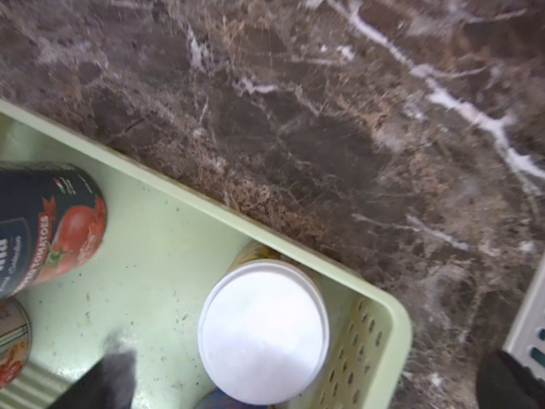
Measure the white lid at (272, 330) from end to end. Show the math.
True span ≈ 6.7 cm
Endpoints: (199, 348), (326, 317)
Apparent span = sqrt((326 - 199)^2 + (348 - 317)^2) = 131 px
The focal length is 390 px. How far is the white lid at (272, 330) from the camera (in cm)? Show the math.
Distance = focal length * true span / apparent span = 390 * 6.7 / 131 = 19.9 cm
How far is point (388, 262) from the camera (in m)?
0.269
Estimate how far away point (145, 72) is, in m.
0.278
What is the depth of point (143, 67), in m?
0.279
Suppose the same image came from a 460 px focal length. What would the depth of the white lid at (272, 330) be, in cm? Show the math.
Distance = focal length * true span / apparent span = 460 * 6.7 / 131 = 23.5 cm
